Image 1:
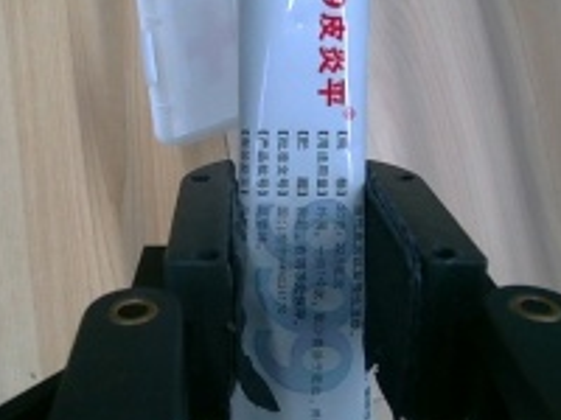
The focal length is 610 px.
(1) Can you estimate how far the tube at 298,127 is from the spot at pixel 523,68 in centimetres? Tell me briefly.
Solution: 28.8 cm or so.
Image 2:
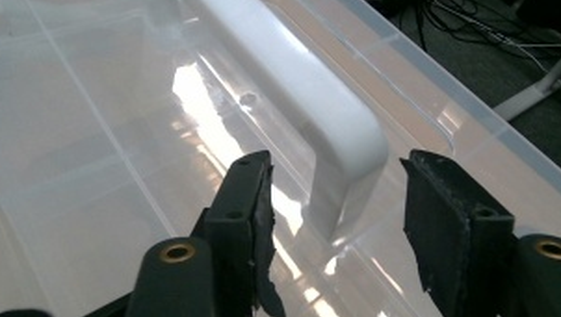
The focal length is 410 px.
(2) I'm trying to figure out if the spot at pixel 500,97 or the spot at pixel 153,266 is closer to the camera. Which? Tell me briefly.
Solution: Closer: the spot at pixel 153,266
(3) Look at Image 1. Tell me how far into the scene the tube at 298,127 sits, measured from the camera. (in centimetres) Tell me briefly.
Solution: It's 8.9 cm away.
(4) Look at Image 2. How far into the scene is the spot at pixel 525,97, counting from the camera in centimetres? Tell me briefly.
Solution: The camera is 144.4 cm from the spot at pixel 525,97.
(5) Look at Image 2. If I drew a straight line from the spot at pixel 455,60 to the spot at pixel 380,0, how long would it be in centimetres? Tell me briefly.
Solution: It's about 39.4 cm.
